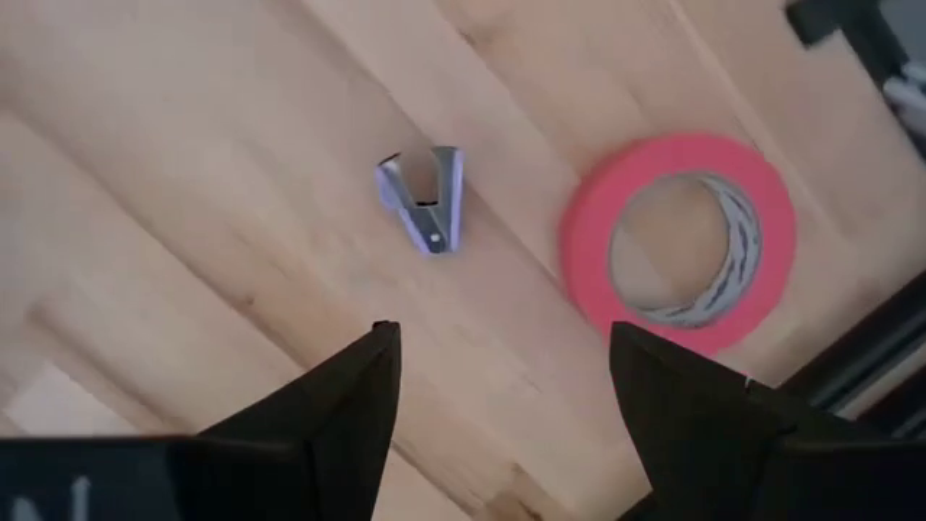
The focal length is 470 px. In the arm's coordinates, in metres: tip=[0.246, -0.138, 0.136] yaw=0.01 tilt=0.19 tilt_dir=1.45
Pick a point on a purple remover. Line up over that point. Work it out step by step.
Purple remover: pixel (433, 232)
Going straight down, the gripper lands at: (479, 257)
Error right in the image ≈ -0.024 m
Error up in the image ≈ 0.015 m
Image right, in the arm's axes = (cos(yaw), sin(yaw)) = (cos(0.01), sin(0.01)) = (1.000, 0.010)
Image up, in the arm's axes = (-sin(yaw), cos(yaw)) = (-0.010, 1.000)
Move = error right × image right + error up × image up = -0.024 × (1.000, 0.010) + 0.015 × (-0.010, 1.000) = (-0.024, 0.015) m
Goal = tip + move = (0.246, -0.138) + (-0.024, 0.015) = (0.222, -0.123) m
Distance to move = √((-0.024)² + 0.015²) = 0.028 m
Lined up before the move (within 0.02 m)? 0.028 ≥ 0.02, so no
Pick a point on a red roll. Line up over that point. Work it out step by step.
Red roll: pixel (680, 238)
Going straight down, the gripper lands at: (479, 257)
Error right in the image ≈ 0.113 m
Error up in the image ≈ 0.009 m
Image right, in the arm's axes = (cos(yaw), sin(yaw)) = (cos(0.01), sin(0.01)) = (1.000, 0.010)
Image up, in the arm's axes = (-sin(yaw), cos(yaw)) = (-0.010, 1.000)
Move = error right × image right + error up × image up = 0.113 × (1.000, 0.010) + 0.009 × (-0.010, 1.000) = (0.113, 0.010) m
Goal = tip + move = (0.246, -0.138) + (0.113, 0.010) = (0.359, -0.128) m
Distance to move = √(0.113² + 0.010²) = 0.113 m
Lined up before the move (within 0.02 m)? 0.113 ≥ 0.02, so no
